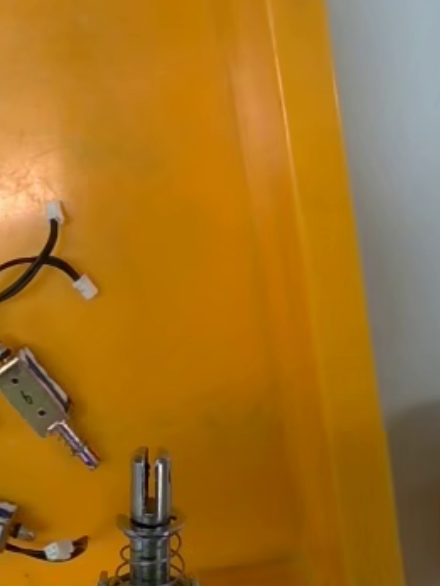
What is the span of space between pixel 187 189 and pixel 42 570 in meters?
0.160

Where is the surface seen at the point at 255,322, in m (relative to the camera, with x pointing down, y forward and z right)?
(0.011, 0.248, 0.013)

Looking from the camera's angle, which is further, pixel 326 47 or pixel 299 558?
pixel 299 558

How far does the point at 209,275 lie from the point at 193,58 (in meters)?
0.077

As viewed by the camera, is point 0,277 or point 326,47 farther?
point 0,277

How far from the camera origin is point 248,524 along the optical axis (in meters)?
0.259

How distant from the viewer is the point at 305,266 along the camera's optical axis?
0.181 m

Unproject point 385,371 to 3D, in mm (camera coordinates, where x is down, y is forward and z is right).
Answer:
(30, 257, 62)

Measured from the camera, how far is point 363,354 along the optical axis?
0.185 metres

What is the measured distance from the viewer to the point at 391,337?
0.839 ft

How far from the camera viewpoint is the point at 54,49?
0.753 feet

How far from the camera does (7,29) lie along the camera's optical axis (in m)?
0.227

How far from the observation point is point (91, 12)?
229 millimetres

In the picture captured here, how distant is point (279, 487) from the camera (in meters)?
0.257

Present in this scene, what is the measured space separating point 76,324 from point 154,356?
0.103ft

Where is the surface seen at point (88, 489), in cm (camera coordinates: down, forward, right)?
(7.6, 25.2, -5.1)

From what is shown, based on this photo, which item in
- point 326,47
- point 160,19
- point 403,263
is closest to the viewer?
point 326,47

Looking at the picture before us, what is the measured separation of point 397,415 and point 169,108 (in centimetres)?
14.3

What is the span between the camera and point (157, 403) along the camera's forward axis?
0.249 meters

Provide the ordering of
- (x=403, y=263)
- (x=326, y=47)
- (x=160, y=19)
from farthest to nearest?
1. (x=403, y=263)
2. (x=160, y=19)
3. (x=326, y=47)

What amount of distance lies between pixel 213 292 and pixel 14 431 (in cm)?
9.3

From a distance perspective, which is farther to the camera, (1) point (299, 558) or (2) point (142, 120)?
(1) point (299, 558)

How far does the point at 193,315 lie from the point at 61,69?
10.0 cm
